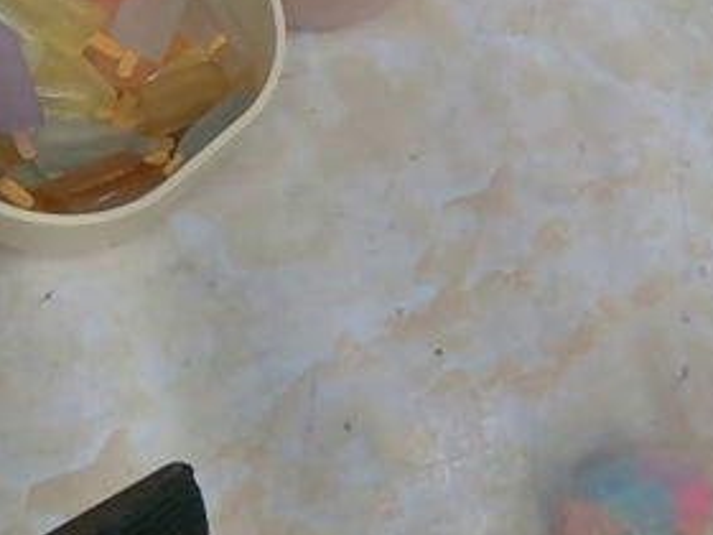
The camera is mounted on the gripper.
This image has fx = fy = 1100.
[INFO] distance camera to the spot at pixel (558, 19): 38.9 cm
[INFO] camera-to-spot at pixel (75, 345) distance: 31.7 cm
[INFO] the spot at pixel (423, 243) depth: 35.4 cm
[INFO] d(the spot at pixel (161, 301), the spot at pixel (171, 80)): 6.3 cm
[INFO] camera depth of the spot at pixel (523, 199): 36.8 cm
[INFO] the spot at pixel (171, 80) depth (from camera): 30.9 cm
